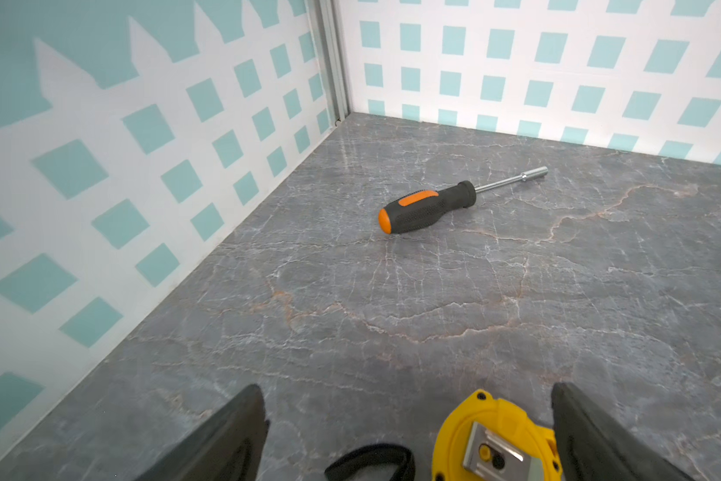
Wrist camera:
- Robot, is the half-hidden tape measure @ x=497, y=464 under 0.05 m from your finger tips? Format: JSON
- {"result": false}
